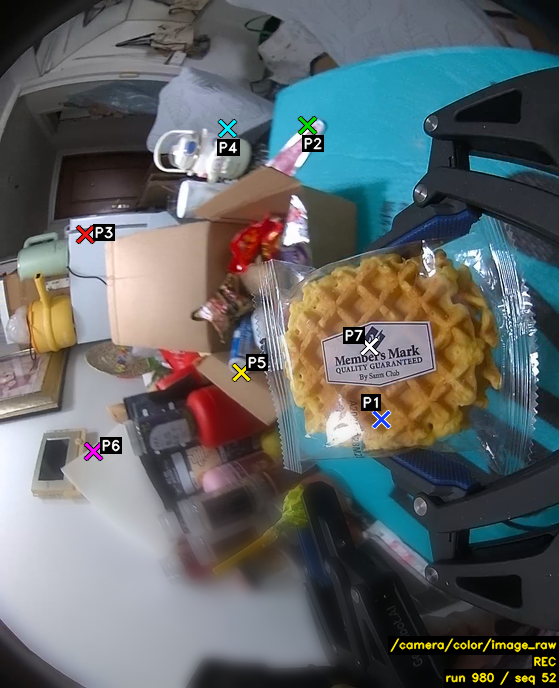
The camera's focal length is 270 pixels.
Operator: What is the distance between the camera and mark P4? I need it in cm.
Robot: 50.0 cm
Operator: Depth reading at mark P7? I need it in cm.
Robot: 9.1 cm
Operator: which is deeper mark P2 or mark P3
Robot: mark P3
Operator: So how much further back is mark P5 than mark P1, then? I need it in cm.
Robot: 27.0 cm
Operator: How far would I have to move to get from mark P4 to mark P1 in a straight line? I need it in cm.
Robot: 76.1 cm
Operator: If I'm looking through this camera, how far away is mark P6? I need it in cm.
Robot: 48.9 cm
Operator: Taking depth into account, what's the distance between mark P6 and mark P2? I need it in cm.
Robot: 81.3 cm
